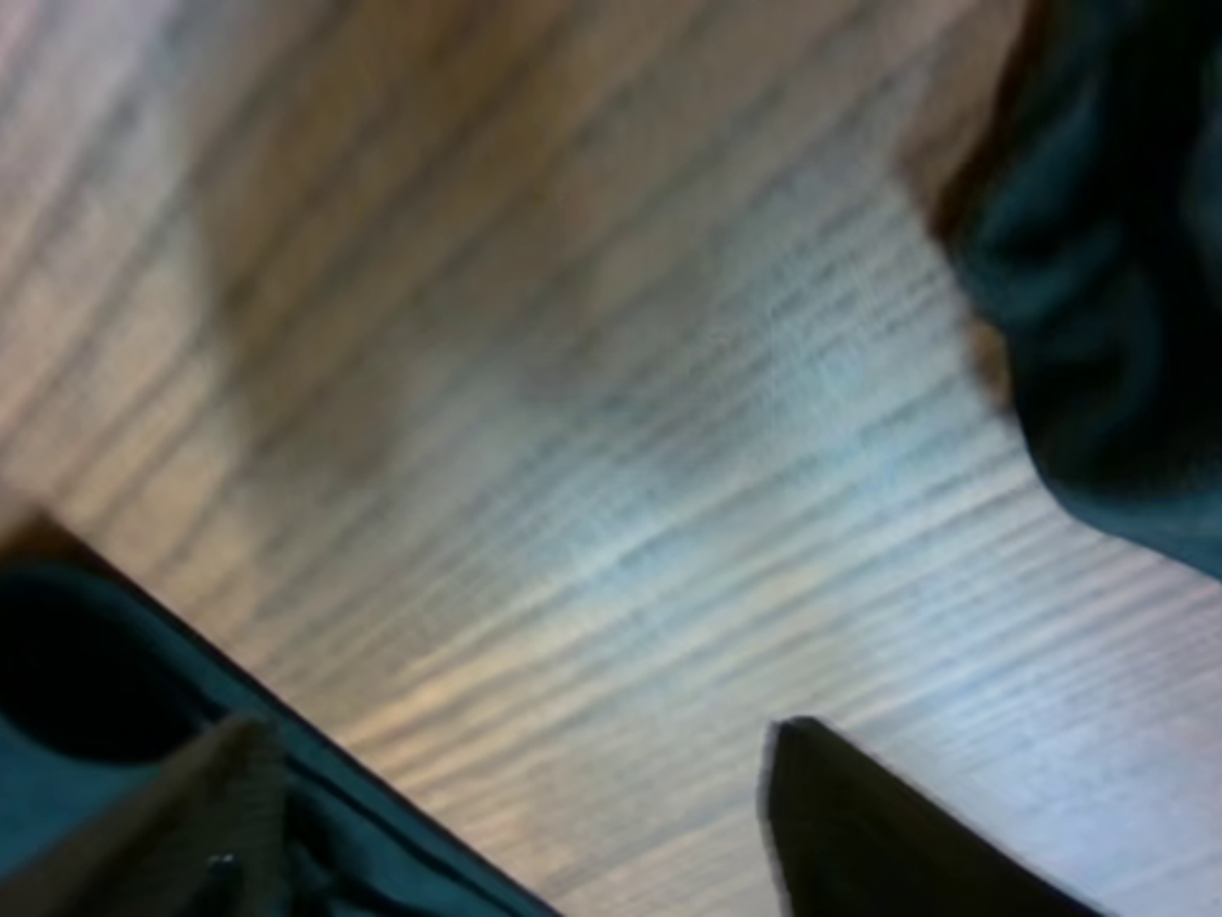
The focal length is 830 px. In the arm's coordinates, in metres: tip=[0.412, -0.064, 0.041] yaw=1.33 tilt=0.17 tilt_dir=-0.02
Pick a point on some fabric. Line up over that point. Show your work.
Fabric: at (1151, 227)
Spot straight below the gripper: (509, 509)
Gap right in the image ~ 0.071 m
Gap up in the image ~ 0.052 m
Image right, in the arm's axes = (cos(yaw), sin(yaw)) = (cos(1.33), sin(1.33)) = (0.238, 0.971)
Image up, in the arm's axes = (-sin(yaw), cos(yaw)) = (-0.971, 0.238)
Move = gap right * image right + gap up * image up = 0.071 * (0.238, 0.971) + 0.052 * (-0.971, 0.238) = (-0.034, 0.081) m
Target = tip + move = (0.412, -0.064) + (-0.034, 0.081) = (0.378, 0.017) m
Distance to move = sqrt((-0.034)**2 + 0.081**2) = 0.088 m
Already lined up (within 0.02 m)? 0.088 >= 0.02, so no
